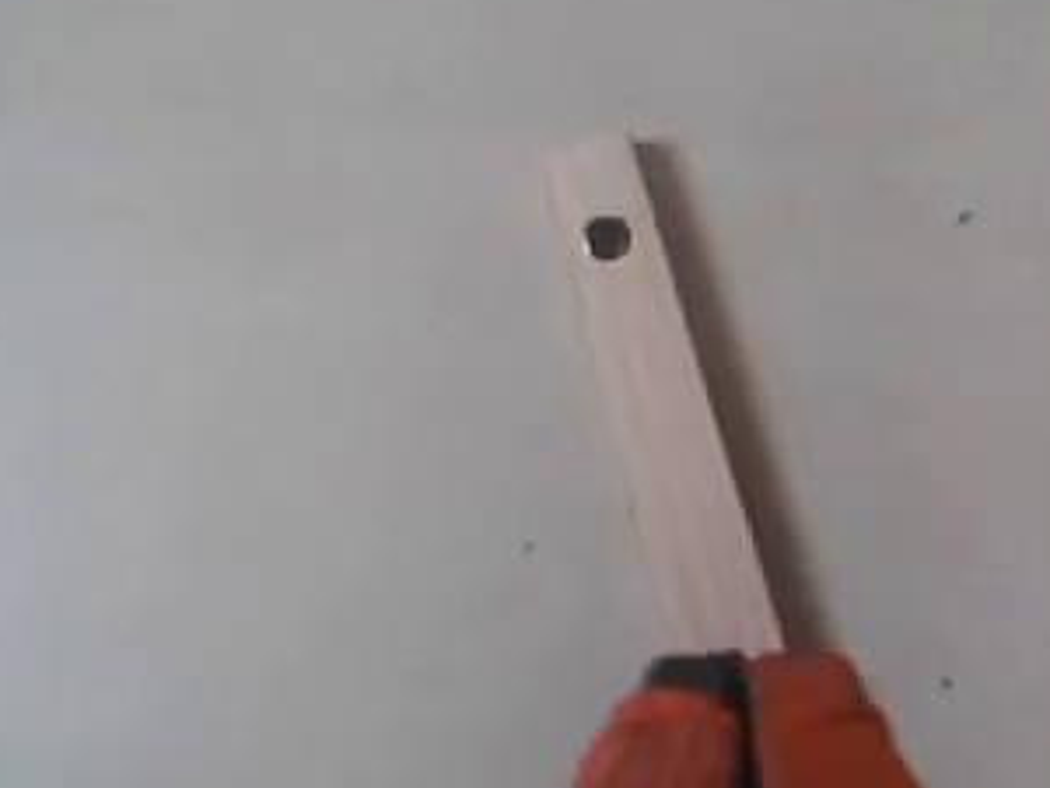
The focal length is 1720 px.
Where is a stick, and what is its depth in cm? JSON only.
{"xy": [687, 516], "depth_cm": 27.9}
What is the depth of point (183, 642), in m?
0.29
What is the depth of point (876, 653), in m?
0.27
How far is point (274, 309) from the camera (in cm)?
30.1
